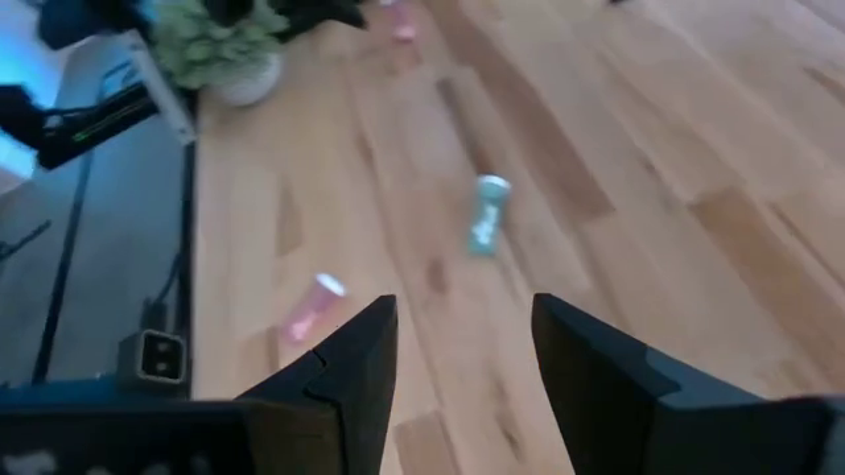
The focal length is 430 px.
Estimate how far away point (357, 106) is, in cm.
49.4
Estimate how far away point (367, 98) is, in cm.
49.4
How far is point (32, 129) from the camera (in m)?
0.611
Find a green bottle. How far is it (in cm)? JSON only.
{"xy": [494, 186], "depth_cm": 35.6}
